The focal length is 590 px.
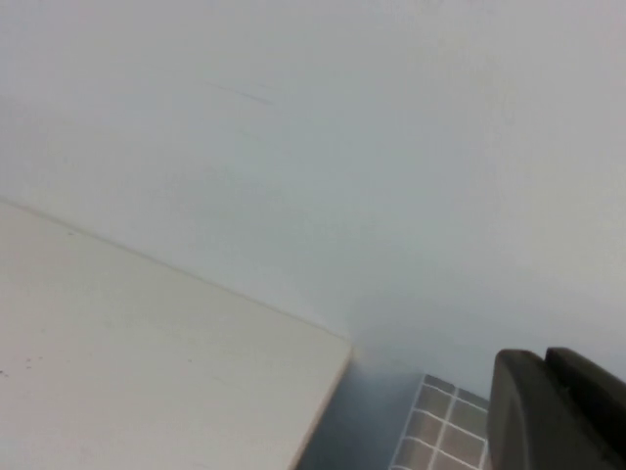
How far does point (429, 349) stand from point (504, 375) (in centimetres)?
64.6

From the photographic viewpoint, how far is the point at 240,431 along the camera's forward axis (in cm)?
67.9

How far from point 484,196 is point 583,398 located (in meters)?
0.506

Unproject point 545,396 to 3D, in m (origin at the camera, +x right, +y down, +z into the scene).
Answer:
(0.035, 0.023, 0.090)

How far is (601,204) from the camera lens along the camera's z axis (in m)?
0.532

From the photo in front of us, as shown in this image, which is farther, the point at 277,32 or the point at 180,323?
the point at 180,323

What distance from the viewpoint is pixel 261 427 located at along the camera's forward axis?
0.686 meters

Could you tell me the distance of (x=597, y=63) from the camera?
1.524 feet

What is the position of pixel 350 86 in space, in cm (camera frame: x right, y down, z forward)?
(3.9, -14.8, 56.2)

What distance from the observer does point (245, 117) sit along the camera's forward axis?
635 mm

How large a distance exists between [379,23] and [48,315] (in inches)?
22.20

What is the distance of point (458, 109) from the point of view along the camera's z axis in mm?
532

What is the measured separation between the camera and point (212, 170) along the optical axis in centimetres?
70.1

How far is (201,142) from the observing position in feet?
2.238

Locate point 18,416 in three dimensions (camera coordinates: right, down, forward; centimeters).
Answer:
(-32.3, 19.3, 66.0)

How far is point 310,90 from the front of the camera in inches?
22.95

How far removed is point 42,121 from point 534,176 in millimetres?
606

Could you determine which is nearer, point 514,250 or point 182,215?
point 514,250

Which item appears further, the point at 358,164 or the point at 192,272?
the point at 192,272

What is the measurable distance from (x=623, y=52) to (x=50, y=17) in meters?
0.577

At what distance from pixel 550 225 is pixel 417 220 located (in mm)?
129
